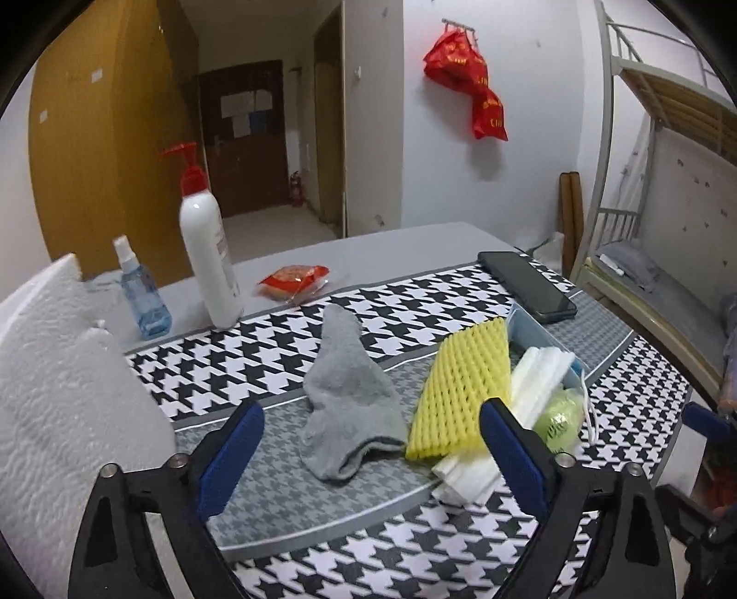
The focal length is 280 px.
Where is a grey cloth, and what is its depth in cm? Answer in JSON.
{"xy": [357, 419], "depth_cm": 18.3}
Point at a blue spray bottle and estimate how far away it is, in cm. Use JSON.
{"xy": [152, 314], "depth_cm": 26.8}
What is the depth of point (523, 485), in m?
0.067
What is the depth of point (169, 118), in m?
1.285
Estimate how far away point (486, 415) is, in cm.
10.3
